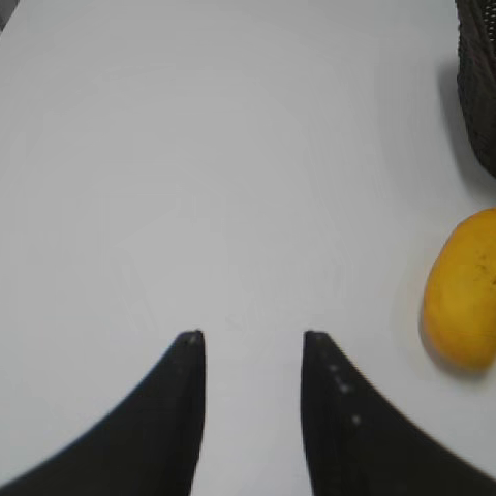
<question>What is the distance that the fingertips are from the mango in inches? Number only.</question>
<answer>9.9</answer>
